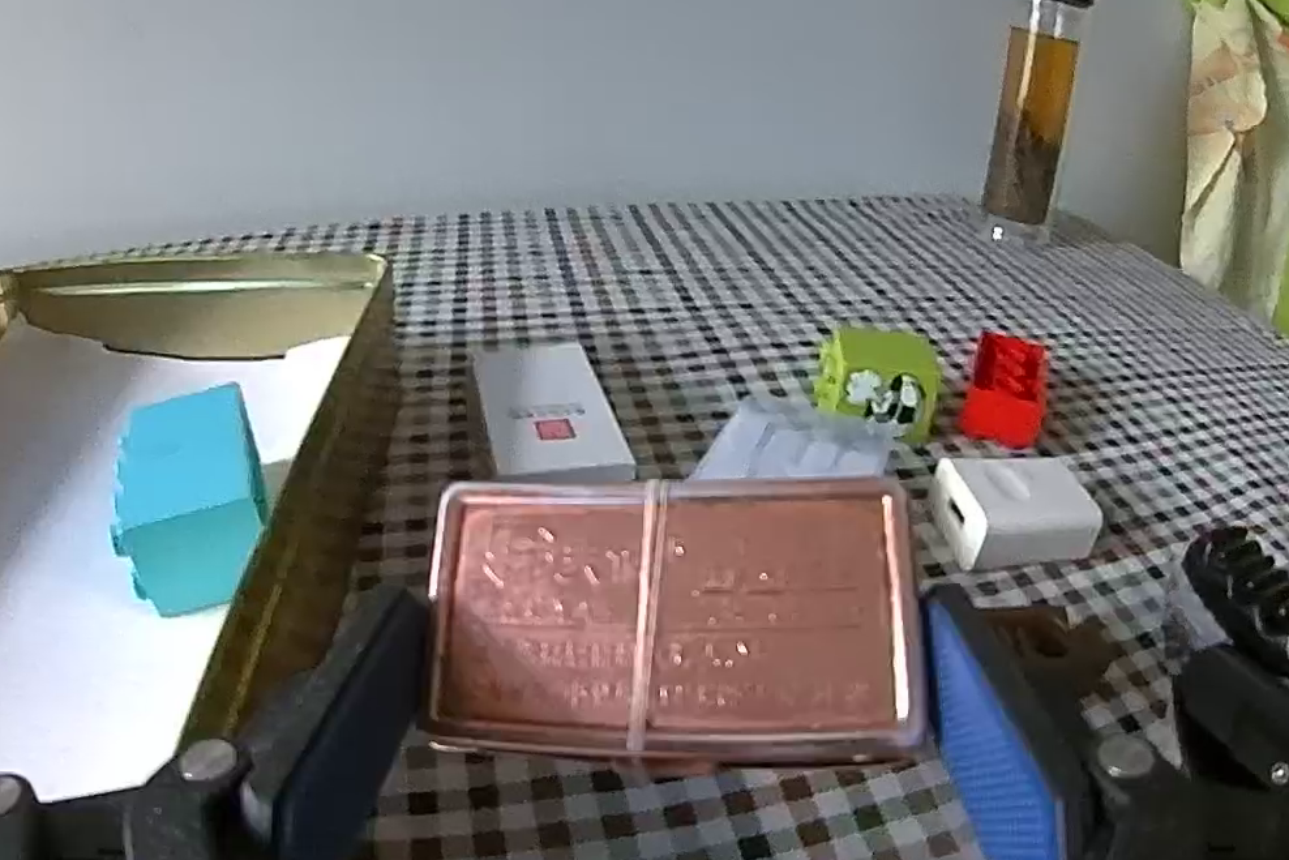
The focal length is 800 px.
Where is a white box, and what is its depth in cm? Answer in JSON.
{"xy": [540, 413], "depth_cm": 24.6}
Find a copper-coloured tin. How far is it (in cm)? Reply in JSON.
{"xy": [641, 619], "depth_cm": 10.9}
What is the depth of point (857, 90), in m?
0.546
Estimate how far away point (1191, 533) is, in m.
0.251
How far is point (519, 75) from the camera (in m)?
0.475
